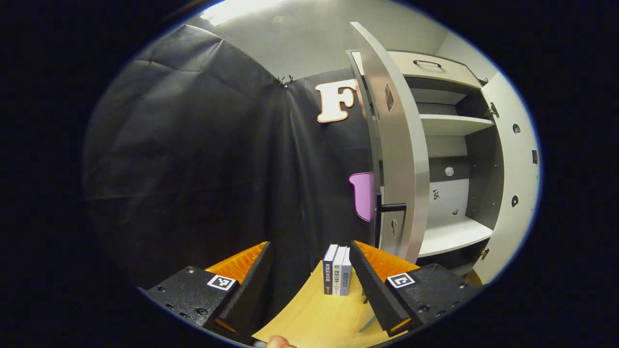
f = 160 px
1. Roughly how far is pixel (203, 230) from pixel (198, 163) in the actual scene? Tell me briefly.
About 7.8 in.
2. Distance of pixel (203, 230) from camera < 5 in? True or false?
false
3. What's the distance to pixel (254, 113) from the camera position? Answer in a sentence.
Pixel (254, 113) sits about 21.7 in away.
4. How much is the distance from pixel (327, 62) to pixel (264, 169)? Tell me briefly.
approx 36.7 in
5. Can you tell me which is farther away, pixel (264, 169) or pixel (327, 62)? Tell me briefly.
Pixel (327, 62), I'd say.
6. How far is pixel (255, 124) away from pixel (254, 113)? Tell me briefly.
2.2 in
